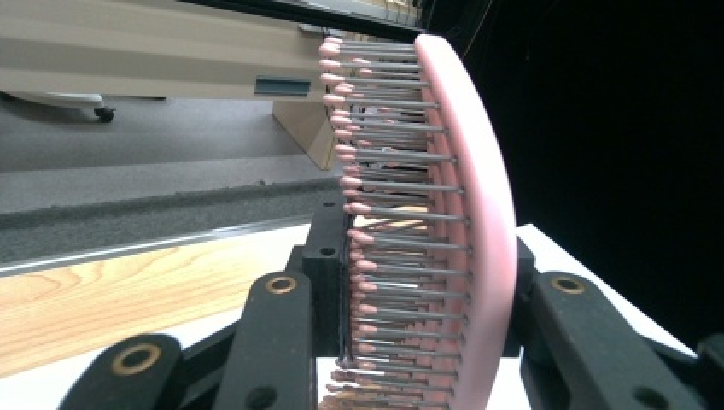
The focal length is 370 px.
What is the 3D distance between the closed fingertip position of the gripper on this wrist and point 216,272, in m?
0.254

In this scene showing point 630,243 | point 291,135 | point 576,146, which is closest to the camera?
point 630,243

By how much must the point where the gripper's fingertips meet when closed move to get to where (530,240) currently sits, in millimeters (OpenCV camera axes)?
(210, 38, 372)

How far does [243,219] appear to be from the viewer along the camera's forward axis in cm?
131.1

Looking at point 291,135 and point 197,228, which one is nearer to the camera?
point 197,228

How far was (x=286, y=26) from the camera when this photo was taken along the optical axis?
4.067ft

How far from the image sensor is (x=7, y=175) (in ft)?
3.777

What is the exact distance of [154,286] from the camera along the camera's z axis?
29.3cm

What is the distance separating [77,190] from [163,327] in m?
1.207

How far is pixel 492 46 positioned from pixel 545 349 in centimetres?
139.9

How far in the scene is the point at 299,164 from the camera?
1709mm

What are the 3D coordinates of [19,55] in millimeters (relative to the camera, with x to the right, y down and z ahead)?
(-862, -377, 927)

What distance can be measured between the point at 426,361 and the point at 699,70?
1.178 metres

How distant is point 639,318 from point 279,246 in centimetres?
40.8

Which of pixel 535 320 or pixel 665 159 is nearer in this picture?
pixel 535 320

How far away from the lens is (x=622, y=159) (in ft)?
3.466

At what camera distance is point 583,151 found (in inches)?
45.21

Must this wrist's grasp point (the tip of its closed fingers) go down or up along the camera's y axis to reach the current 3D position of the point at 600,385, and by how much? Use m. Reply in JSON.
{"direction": "down", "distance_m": 0.017}

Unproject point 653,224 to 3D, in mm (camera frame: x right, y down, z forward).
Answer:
(801, 53, 1014)

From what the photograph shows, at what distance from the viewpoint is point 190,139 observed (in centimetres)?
161.2

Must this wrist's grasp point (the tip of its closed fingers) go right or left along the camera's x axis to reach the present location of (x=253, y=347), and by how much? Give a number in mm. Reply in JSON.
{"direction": "left", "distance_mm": 27}

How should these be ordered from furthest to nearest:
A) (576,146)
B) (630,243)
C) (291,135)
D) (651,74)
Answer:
(291,135)
(576,146)
(630,243)
(651,74)

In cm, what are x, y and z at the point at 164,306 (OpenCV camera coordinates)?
(-15.1, 7.7, 28.1)

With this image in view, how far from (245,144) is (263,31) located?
61.8 centimetres

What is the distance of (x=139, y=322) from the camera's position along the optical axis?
0.266 meters

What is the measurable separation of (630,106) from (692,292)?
20.43 inches

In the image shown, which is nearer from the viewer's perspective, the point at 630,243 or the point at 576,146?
the point at 630,243
